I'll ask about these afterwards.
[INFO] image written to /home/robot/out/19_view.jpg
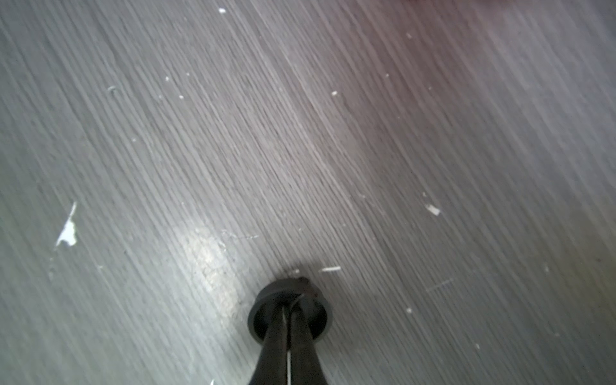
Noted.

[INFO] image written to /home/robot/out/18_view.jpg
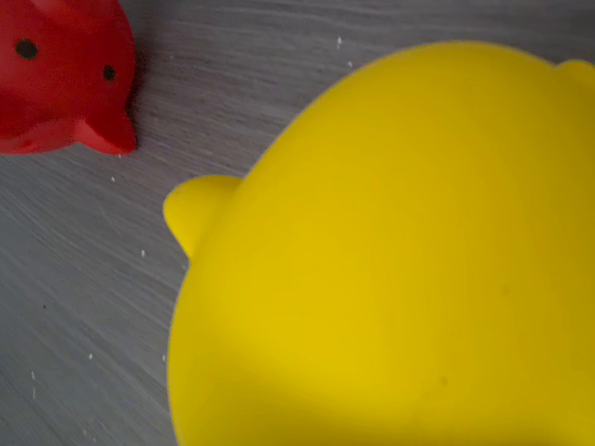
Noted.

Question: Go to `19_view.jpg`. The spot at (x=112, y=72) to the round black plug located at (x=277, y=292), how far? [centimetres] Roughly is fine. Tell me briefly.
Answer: roughly 13 cm

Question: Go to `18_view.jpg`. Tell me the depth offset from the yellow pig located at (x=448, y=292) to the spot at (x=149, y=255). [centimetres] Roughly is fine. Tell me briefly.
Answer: By about 20 cm.

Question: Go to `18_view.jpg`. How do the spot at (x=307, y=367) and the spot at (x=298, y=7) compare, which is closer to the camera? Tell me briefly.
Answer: Looks like the spot at (x=307, y=367).

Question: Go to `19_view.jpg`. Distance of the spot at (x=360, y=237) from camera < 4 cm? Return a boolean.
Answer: false

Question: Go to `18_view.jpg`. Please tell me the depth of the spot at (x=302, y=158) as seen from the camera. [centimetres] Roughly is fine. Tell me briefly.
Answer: Close to 7 cm.

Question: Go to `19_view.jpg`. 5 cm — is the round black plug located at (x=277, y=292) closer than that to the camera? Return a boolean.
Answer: false

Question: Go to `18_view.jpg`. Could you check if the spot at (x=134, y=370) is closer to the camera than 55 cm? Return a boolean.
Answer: true

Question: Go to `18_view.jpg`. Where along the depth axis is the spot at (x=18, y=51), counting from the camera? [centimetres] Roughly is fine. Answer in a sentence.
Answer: It's roughly 23 cm from the lens.

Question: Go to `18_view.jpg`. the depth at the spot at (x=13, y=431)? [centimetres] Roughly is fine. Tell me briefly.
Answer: 33 cm.

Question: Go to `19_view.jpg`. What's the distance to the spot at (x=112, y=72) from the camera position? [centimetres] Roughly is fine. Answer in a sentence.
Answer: I'd say 10 cm.

